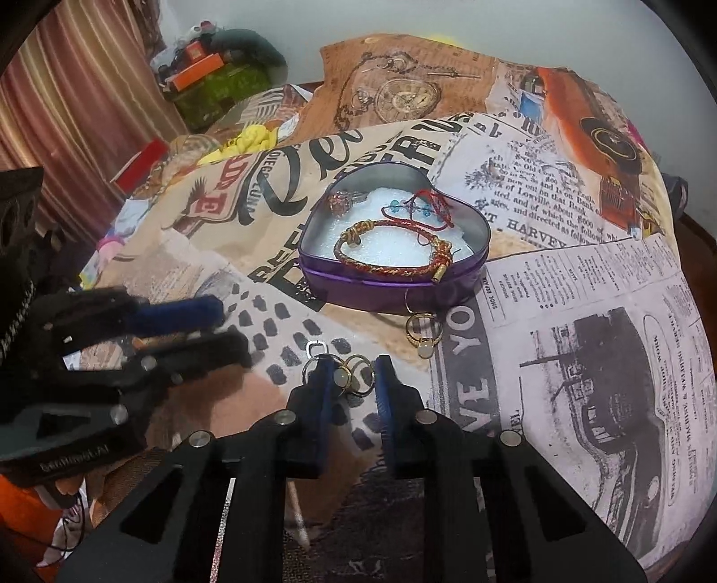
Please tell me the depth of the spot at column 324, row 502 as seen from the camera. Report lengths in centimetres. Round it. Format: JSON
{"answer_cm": 9}
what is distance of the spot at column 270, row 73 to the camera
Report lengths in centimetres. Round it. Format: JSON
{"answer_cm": 127}
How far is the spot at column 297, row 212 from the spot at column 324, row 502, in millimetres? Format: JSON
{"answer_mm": 199}
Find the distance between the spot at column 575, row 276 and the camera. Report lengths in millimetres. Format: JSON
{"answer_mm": 133}
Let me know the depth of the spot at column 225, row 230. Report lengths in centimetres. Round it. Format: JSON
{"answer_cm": 24}
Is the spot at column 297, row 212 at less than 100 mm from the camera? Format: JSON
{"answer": false}
